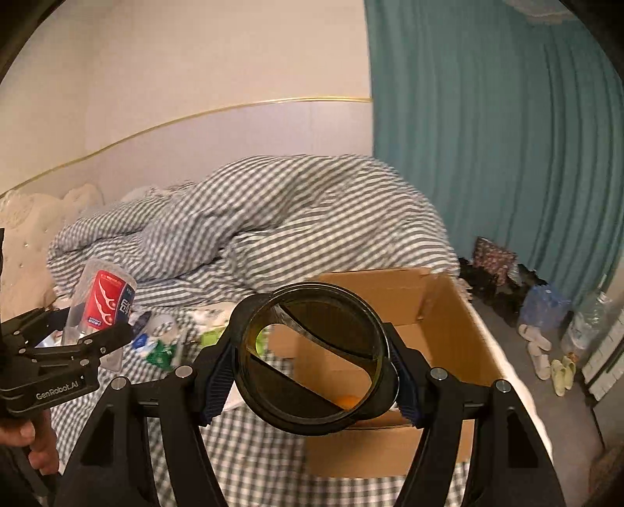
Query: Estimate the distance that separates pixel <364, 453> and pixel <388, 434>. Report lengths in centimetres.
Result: around 3.8 centimetres
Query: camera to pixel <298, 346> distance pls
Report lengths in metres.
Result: around 0.300 metres
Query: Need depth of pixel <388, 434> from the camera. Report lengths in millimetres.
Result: around 185 millimetres
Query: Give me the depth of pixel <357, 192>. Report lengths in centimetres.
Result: around 55.4 centimetres
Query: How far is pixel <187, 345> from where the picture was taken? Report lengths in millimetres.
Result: around 478 millimetres
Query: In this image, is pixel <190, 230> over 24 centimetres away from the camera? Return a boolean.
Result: true
